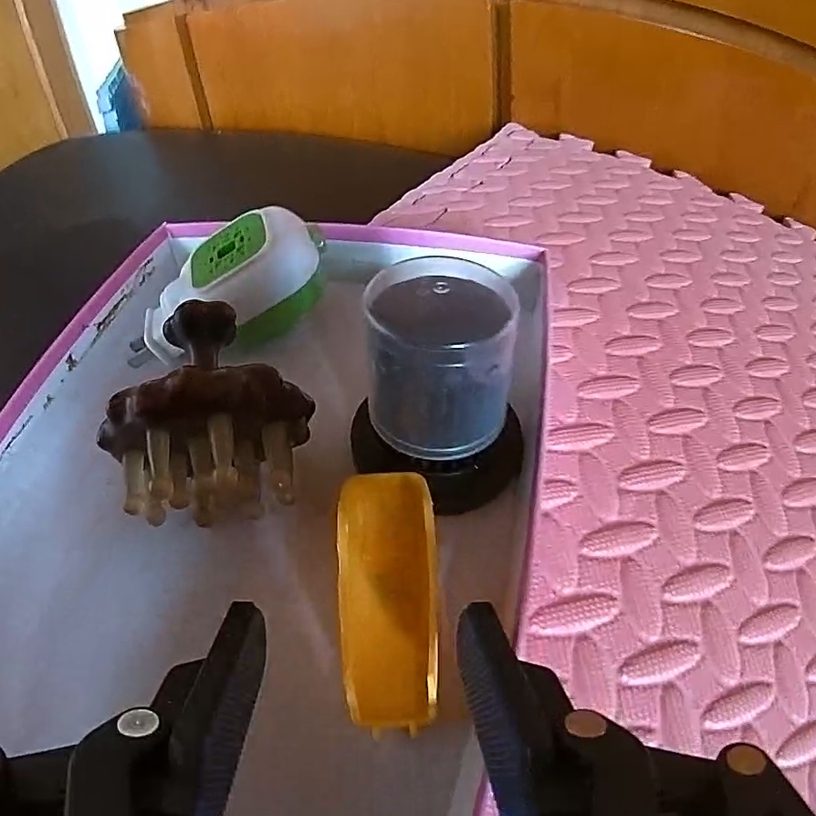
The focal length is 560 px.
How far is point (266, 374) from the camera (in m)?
0.146
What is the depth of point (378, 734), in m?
0.137
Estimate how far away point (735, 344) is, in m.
0.217
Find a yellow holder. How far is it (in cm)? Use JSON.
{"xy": [384, 515], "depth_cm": 14.5}
